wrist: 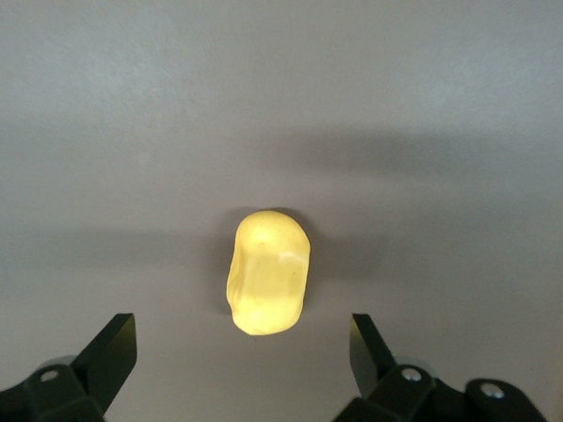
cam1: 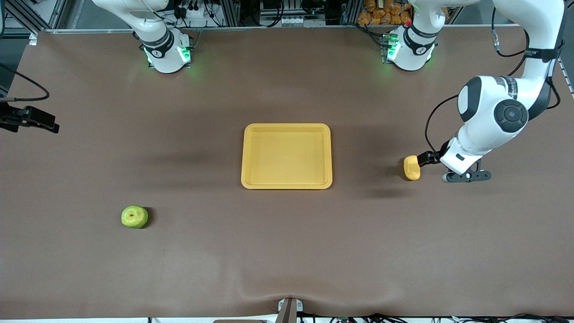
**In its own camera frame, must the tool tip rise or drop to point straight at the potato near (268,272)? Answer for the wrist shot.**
up

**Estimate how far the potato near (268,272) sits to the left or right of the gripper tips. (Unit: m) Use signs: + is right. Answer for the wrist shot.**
+0.012

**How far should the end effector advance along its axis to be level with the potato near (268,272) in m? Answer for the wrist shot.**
0.064

